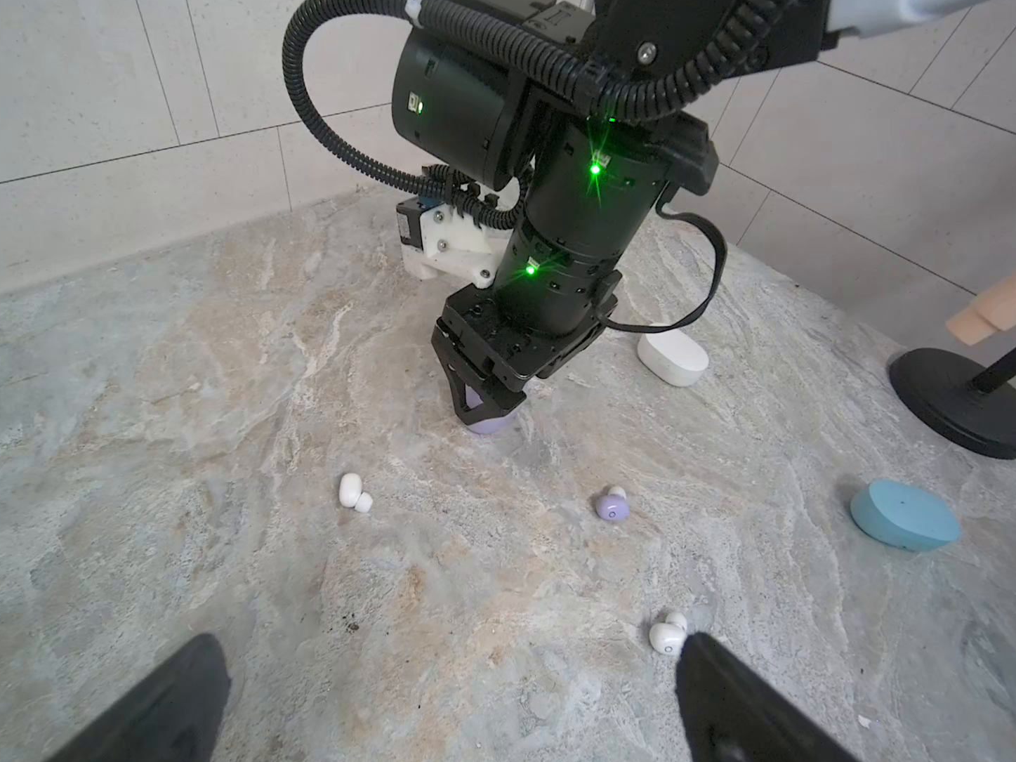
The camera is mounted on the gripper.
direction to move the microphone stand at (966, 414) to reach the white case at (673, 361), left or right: left
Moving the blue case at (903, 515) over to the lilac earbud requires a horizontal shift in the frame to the left.
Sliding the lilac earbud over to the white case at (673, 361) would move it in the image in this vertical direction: up.
